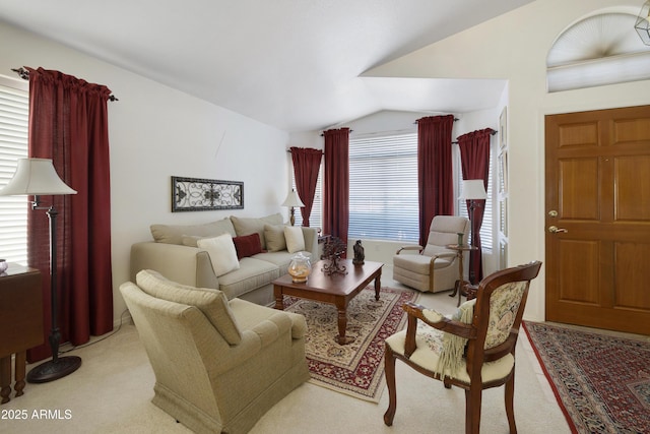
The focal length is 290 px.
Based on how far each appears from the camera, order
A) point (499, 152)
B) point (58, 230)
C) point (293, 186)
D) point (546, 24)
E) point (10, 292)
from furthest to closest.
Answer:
point (293, 186) > point (499, 152) > point (546, 24) > point (58, 230) > point (10, 292)

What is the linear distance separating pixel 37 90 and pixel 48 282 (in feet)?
5.04

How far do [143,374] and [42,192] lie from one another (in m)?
1.43

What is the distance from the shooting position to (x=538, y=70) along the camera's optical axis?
2.92 metres

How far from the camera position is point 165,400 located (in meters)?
1.75

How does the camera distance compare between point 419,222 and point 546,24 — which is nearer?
point 546,24

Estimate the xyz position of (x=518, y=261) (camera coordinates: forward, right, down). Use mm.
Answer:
(3033, 2027, 468)

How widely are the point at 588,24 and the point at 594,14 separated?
0.08 meters

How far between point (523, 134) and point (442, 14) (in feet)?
4.77

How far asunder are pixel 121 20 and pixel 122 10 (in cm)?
14

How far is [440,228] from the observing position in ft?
14.2

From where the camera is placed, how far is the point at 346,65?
11.3 ft

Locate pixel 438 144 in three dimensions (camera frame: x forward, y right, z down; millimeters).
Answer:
(4688, 1833, -1167)

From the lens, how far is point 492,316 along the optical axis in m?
1.32

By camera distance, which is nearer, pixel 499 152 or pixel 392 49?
pixel 392 49

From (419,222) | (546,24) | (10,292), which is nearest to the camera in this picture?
(10,292)

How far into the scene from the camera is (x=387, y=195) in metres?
5.29

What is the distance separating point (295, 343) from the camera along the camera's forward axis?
6.41 feet

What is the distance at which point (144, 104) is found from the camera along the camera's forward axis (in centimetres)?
315

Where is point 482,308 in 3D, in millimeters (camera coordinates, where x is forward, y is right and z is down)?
(1246, 680, 393)

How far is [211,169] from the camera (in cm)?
404

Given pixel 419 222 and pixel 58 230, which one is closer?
pixel 58 230

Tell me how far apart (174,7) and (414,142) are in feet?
12.9
